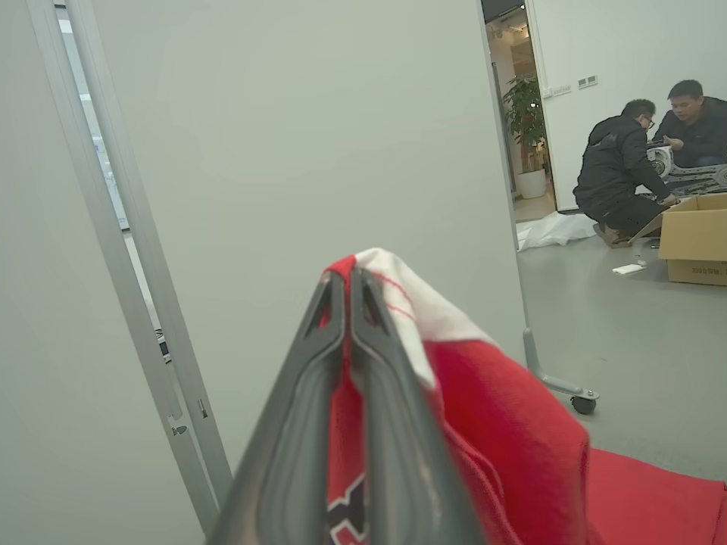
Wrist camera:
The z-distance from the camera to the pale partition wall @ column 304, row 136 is 0.69 m.
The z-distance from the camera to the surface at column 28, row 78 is 0.44 m.
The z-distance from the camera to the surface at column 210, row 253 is 0.61 m.
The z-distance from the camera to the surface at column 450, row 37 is 0.90 m.
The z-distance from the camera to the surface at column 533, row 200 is 4.00 m.
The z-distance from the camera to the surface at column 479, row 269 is 1.05 m.
